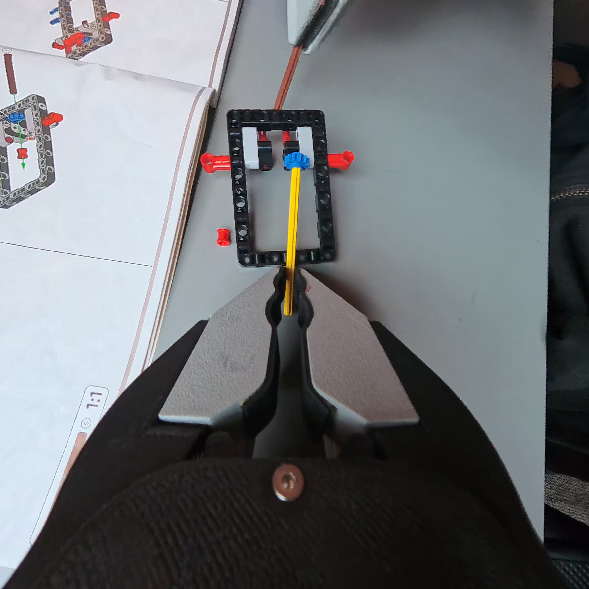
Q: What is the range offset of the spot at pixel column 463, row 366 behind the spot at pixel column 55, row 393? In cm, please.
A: around 2.8 centimetres
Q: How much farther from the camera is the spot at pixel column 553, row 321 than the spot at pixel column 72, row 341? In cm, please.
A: around 3.6 centimetres
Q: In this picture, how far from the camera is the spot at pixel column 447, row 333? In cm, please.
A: around 16.0 centimetres
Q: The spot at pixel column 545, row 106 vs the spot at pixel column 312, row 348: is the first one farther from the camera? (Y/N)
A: Y
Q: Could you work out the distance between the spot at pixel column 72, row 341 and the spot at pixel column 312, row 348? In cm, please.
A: around 12.9 centimetres
